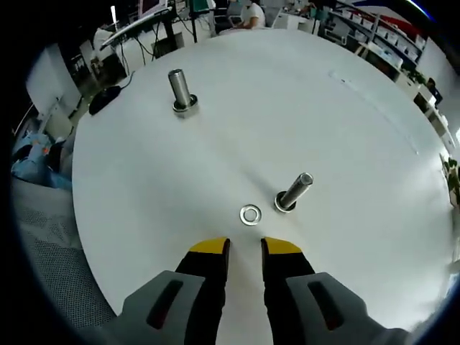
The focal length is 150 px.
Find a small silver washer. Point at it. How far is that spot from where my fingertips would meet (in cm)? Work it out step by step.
Where the fingertips would meet: at (252, 233), depth ≈ 12.8 cm
Small silver washer: at (253, 221), depth ≈ 13.0 cm
Ahead = object depth - fingertip depth = 13.0 - 12.8 = 0.2 cm
Right of the fingertips ≈ 0.0 cm
Down from the fingertips ≈ -1.2 cm
Distance = √(ahead² + right² + down²) = √(0.2² + 0.0² + (-1.2)²) = 1.2 cm
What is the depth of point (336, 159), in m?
0.16
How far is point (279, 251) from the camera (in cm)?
8.0
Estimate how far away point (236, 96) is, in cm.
20.7
